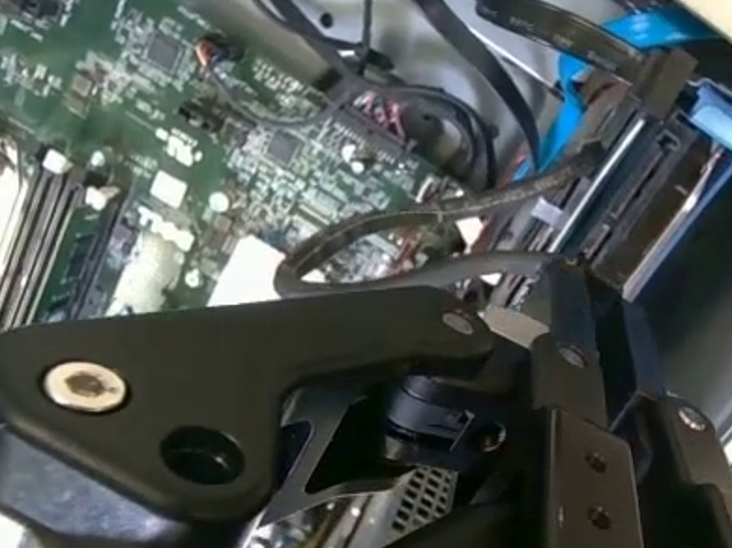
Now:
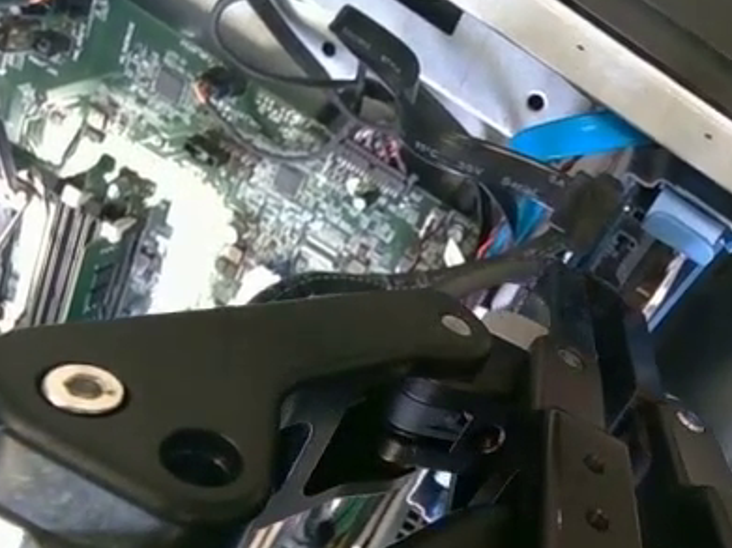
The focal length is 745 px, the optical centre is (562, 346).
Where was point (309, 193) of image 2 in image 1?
[304, 161]
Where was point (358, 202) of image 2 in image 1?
[356, 166]
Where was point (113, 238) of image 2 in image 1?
[98, 205]
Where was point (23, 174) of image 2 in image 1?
out of view
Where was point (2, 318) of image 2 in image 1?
out of view
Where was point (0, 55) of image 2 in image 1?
out of view
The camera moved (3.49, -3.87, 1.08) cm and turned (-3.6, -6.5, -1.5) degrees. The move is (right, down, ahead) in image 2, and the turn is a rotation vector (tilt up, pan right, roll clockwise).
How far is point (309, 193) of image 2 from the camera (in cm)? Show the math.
In image 1: (304, 161)
Lens distortion: small
Without the rotation = (304, 161) rotated by (3.6, 6.5, 1.5) degrees = (397, 112)
Disparity in x = 397 - 309 = 88 px
Pixels from centre = 397 - 562 = -165 px
Depth = (focal length * move right - pixels from centre * move ahead) / disparity = (745 * 3.49 - (-165) * 1.08) / 88 = (2600.05 - (-178.2)) / 88 = 2778.25 / 88 = 31.6 cm
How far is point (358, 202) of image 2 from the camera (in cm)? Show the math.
In image 1: (356, 166)
Lens distortion: small
Without the rotation = (356, 166) rotated by (3.6, 6.5, 1.5) degrees = (447, 116)
Disparity in x = 447 - 358 = 89 px
Pixels from centre = 447 - 562 = -115 px
Depth = (focal length * move right - pixels from centre * move ahead) / disparity = (745 * 3.49 - (-115) * 1.08) / 89 = (2600.05 - (-124.2)) / 89 = 2724.25 / 89 = 30.6 cm
